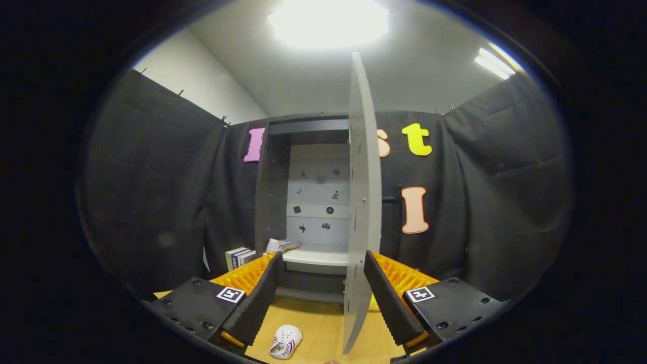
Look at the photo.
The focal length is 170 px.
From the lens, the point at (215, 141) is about 108.4 cm away.
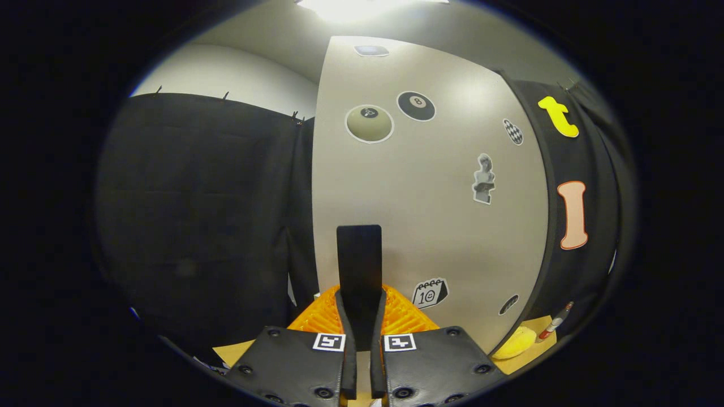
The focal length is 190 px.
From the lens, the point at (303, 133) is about 111.1 cm away.
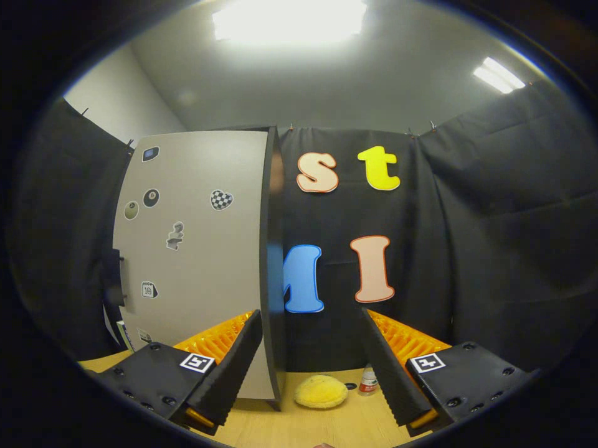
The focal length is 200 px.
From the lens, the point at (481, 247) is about 54.2 cm away.
